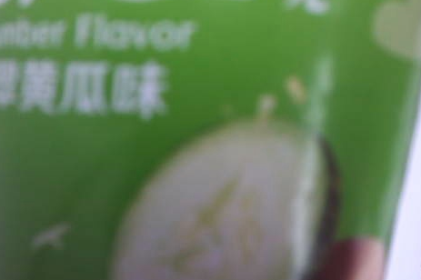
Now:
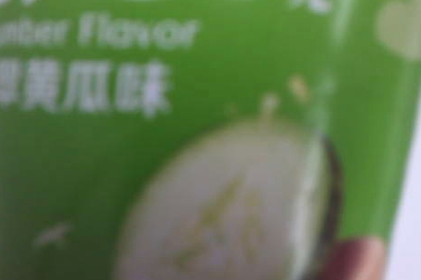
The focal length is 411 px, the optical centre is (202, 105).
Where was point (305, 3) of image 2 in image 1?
moved
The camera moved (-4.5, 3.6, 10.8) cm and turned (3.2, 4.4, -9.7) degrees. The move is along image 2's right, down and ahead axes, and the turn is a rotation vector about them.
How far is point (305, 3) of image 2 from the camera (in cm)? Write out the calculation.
Match in image 1: it moved, so can't triangulate
Depth by eye ≈ 3.8 cm
